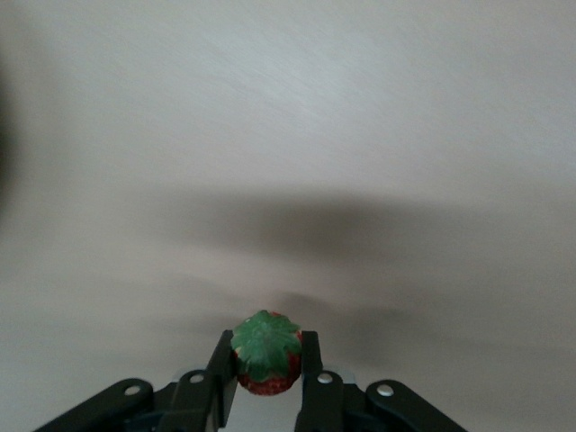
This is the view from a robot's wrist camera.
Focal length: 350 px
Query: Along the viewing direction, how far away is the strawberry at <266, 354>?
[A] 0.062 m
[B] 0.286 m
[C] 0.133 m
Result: [C]
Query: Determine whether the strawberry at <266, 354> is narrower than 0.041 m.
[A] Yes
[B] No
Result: [A]
